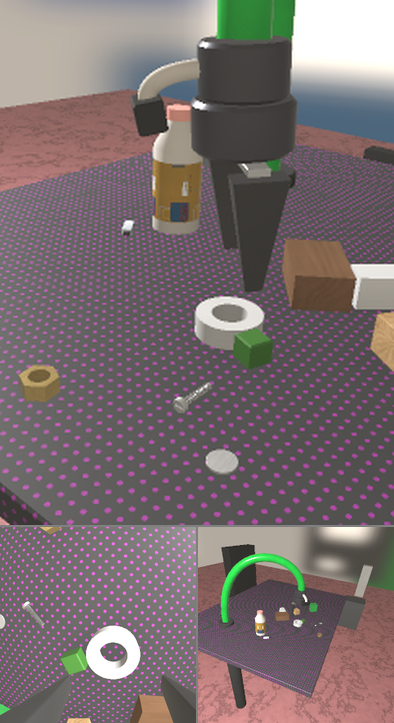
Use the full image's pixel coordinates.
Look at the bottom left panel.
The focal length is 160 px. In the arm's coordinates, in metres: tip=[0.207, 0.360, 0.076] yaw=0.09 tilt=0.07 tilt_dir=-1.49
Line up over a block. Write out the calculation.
Block: at (74, 661)
Going straight down, the gripper lands at: (115, 655)
Offset right in the picture ≈ -0.045 m
Offset up in the picture ≈ 0.003 m
Picture right, in the arm's axes = (cos(yaw), sin(yaw)) = (cos(0.09), sin(0.09)) = (0.996, 0.090)
Picture up, in the arm's axes = (-sin(yaw), cos(yaw)) = (-0.090, 0.996)
Move = offset right × picture right + offset up × picture up = -0.045 × (0.996, 0.090) + 0.003 × (-0.090, 0.996) = (-0.045, -0.001) m
Goal = tip + move = (0.207, 0.360) + (-0.045, -0.001) = (0.162, 0.359) m
Distance to move = √((-0.045)² + (-0.001)²) = 0.045 m
Already lined up (within 0.02 m)? 0.045 ≥ 0.02, so no
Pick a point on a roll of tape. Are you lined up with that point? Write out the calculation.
Roll of tape: at (112, 666)
Going straight down, the gripper lands at: (115, 655)
Offset right in the picture ≈ -0.004 m
Offset up in the picture ≈ -0.008 m
Picture right, in the arm's axes = (cos(yaw), sin(yaw)) = (cos(0.09), sin(0.09)) = (0.996, 0.090)
Picture up, in the arm's axes = (-sin(yaw), cos(yaw)) = (-0.090, 0.996)
Move = offset right × picture right + offset up × picture up = -0.004 × (0.996, 0.090) + (-0.008) × (-0.090, 0.996) = (-0.003, -0.008) m
Goal = tip + move = (0.207, 0.360) + (-0.003, -0.008) = (0.204, 0.352) m
Distance to move = √((-0.003)² + (-0.008)²) = 0.009 m
Lined up (within 0.02 m)? 0.009 < 0.02, so yes
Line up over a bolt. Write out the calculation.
Bolt: at (32, 613)
Going straight down, the gripper lands at: (115, 655)
Offset right in the picture ≈ -0.098 m
Offset up in the picture ≈ 0.055 m
Picture right, in the arm's axes = (cos(yaw), sin(yaw)) = (cos(0.09), sin(0.09)) = (0.996, 0.090)
Picture up, in the arm's axes = (-sin(yaw), cos(yaw)) = (-0.090, 0.996)
Move = offset right × picture right + offset up × picture up = -0.098 × (0.996, 0.090) + 0.055 × (-0.090, 0.996) = (-0.103, 0.046) m
Goal = tip + move = (0.207, 0.360) + (-0.103, 0.046) = (0.104, 0.406) m
Distance to move = √((-0.103)² + 0.046²) = 0.113 m
Already lined up (within 0.02 m)? 0.113 ≥ 0.02, so no
